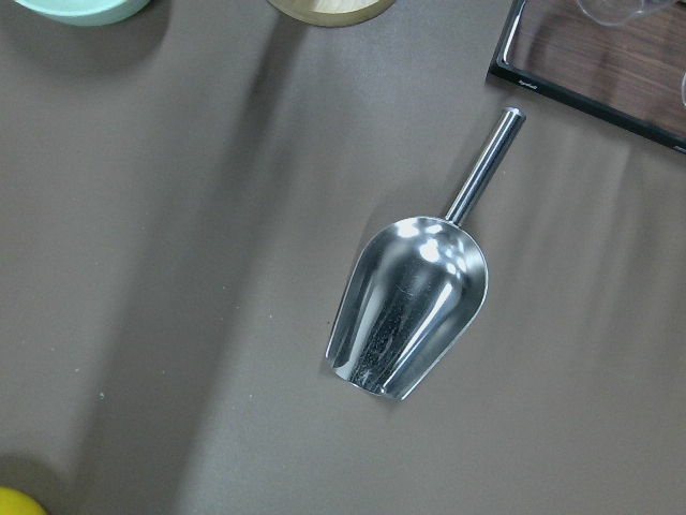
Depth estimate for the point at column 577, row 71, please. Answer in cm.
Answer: About 41.1 cm.
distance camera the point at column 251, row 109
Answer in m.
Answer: 0.395 m, roughly.
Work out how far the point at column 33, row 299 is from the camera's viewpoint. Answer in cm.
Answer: I'd say 37.9 cm.
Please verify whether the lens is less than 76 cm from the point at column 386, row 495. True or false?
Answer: true
